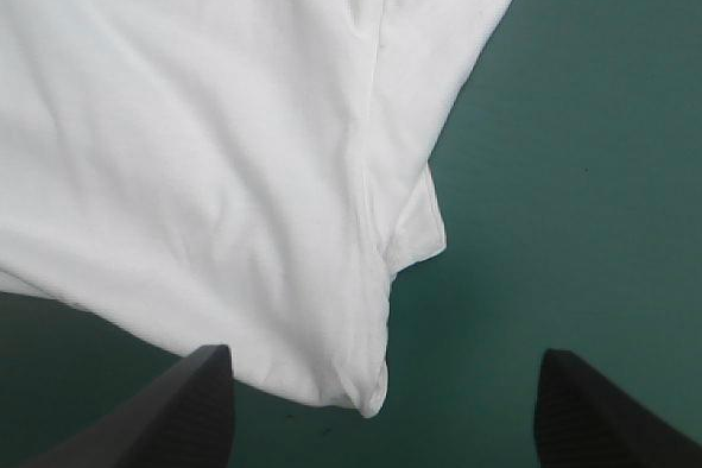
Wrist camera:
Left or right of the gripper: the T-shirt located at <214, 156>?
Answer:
Left
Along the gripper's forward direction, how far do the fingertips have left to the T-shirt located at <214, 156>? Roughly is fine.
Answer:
17 centimetres
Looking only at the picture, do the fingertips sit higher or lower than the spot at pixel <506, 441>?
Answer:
Higher
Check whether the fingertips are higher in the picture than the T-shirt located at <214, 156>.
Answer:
No
